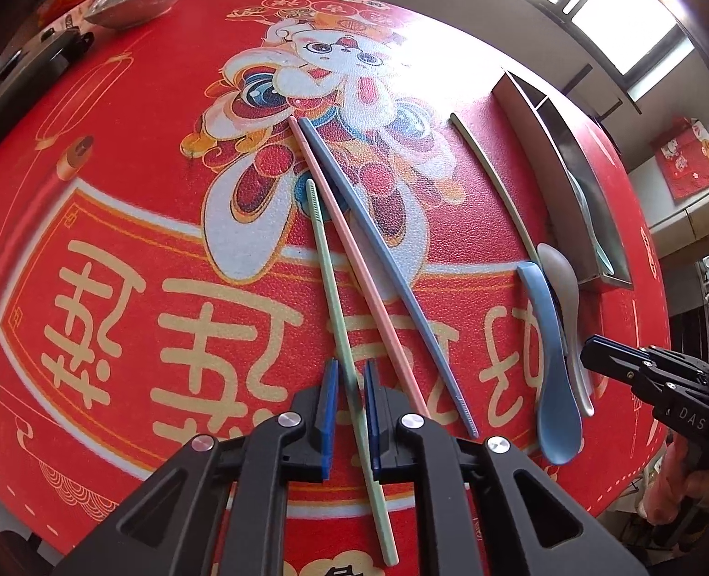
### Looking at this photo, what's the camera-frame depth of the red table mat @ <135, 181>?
About 12.7cm.

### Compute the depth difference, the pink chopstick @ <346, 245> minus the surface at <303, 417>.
About 6.7cm further away.

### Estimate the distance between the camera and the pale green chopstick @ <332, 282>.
The depth is 14.0cm.

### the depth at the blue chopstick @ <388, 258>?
15.3cm, roughly.

